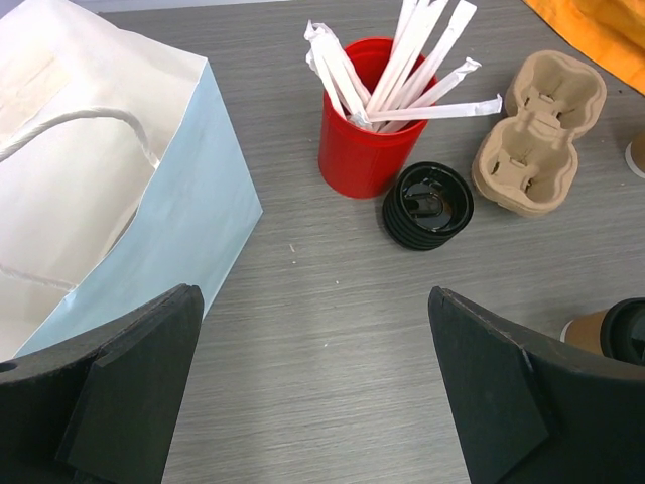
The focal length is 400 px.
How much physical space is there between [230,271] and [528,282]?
35.7cm

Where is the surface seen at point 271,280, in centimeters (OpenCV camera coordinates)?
(-6.0, 4.3, 46.3)

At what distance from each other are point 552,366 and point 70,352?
0.315ft

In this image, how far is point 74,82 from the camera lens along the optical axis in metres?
0.27

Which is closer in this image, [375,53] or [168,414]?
[168,414]

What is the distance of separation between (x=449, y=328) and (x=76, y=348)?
0.10m

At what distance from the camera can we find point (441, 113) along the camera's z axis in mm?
333

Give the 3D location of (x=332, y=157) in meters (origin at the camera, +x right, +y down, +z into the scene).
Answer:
(0.009, -0.094, 0.433)

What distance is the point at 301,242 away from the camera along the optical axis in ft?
1.56

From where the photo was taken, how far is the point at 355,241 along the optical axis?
479 mm

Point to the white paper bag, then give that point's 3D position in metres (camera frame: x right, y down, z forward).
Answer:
(101, 202), at (-0.210, -0.040, 0.372)

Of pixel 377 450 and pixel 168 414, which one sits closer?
pixel 168 414

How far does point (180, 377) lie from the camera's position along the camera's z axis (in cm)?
12.7

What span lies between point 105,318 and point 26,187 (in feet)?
0.49

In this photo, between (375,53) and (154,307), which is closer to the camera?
(154,307)

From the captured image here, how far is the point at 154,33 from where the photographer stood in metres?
0.55

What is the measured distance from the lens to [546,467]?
0.08 m

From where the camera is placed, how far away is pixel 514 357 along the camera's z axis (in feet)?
0.28
